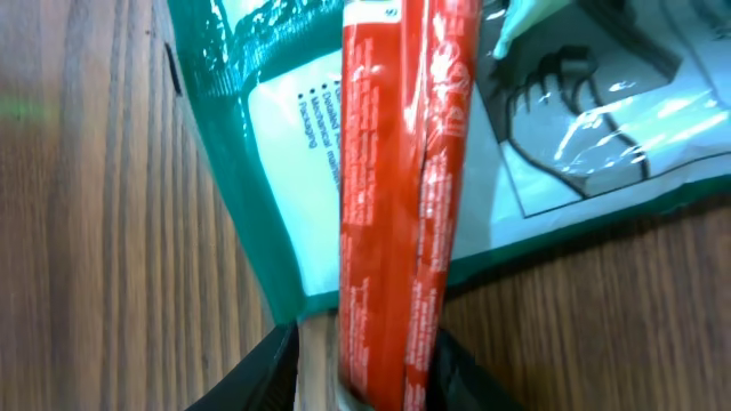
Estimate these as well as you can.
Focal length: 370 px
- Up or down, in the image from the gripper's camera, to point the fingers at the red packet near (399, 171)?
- Up
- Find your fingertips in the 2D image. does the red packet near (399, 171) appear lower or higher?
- Higher
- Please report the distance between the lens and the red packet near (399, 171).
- Approximately 7.4 cm
